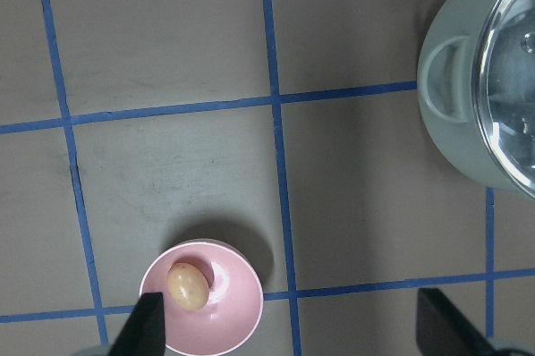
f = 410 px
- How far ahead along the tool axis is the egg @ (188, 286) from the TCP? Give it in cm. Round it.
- 29 cm
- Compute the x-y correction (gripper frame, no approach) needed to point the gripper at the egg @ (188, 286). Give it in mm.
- left: 87 mm, down: 126 mm
